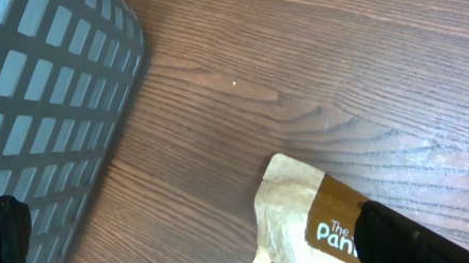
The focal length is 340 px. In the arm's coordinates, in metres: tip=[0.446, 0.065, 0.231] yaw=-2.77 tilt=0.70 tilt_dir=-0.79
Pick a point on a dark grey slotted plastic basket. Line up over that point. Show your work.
Dark grey slotted plastic basket: at (1, 52)
Where the gripper would land: (266, 178)
Gap right in the image ≈ -0.113 m
Gap up in the image ≈ 0.070 m
Image right, in the arm's axes = (cos(yaw), sin(yaw)) = (cos(-2.77), sin(-2.77)) = (-0.932, -0.363)
Image up, in the arm's axes = (-sin(yaw), cos(yaw)) = (0.363, -0.932)
Move = gap right × image right + gap up × image up = -0.113 × (-0.932, -0.363) + 0.070 × (0.363, -0.932) = (0.131, -0.024) m
Goal = tip + move = (0.446, 0.065) + (0.131, -0.024) = (0.577, 0.041) m
Length of the move = √(0.131² + (-0.024)²) = 0.133 m
Lined up already (within 0.02 m)? 0.133 ≥ 0.02, so no
